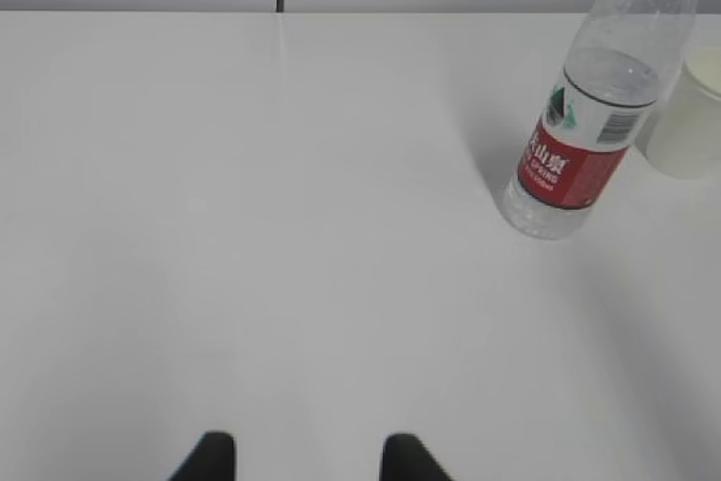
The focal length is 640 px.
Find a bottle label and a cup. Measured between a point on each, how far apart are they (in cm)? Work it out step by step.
Bottle label: pixel (582, 136), depth ≈ 41.6 cm
Cup: pixel (684, 147), depth ≈ 52.5 cm
Gap across the image ≈ 13.1 cm
Depth gap = 52.5 − 41.6 = 10.9 cm
Distance = √(gap across the image² + depth gap²) = √(13.1² + 10.9²) = 17.0 cm
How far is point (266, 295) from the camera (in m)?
0.433
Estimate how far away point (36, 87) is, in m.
0.564
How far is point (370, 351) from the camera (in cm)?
40.9
